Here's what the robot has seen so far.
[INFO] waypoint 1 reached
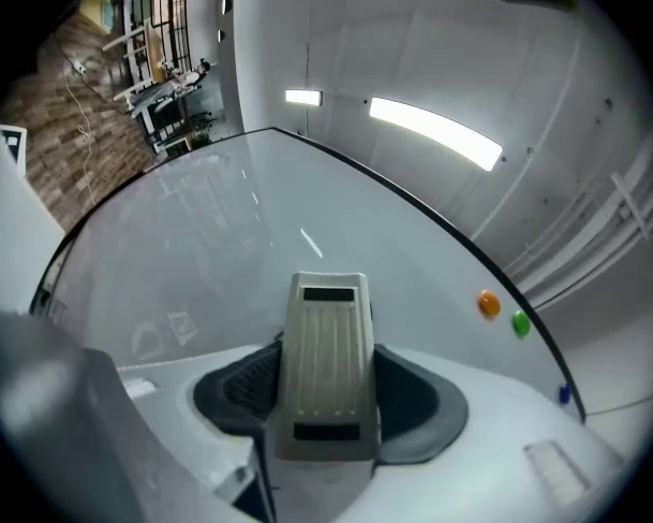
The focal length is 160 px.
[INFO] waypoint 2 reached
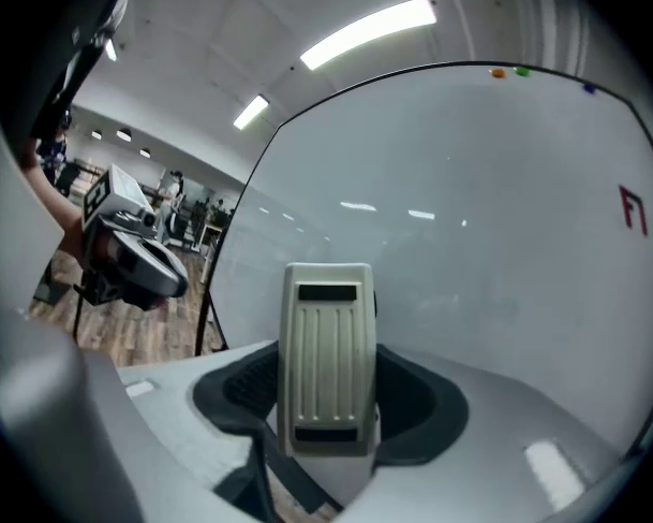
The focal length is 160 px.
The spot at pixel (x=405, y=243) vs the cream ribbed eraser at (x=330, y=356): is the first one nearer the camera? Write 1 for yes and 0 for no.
0
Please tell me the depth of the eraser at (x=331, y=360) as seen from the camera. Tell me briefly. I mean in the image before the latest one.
The depth is 7.8 centimeters.
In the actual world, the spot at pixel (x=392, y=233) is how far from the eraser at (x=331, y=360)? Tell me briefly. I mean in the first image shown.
The distance is about 16.2 centimeters.
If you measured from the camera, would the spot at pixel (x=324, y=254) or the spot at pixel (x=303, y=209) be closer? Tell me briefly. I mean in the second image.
The spot at pixel (x=324, y=254) is nearer.
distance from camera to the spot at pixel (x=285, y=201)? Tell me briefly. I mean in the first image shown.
I'd say 22.2 centimeters.
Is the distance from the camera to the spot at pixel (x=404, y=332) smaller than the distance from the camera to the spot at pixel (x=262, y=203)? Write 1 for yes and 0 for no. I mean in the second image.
1
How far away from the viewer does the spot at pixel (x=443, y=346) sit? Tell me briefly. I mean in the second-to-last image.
The camera is 11.2 centimeters from the spot at pixel (x=443, y=346).
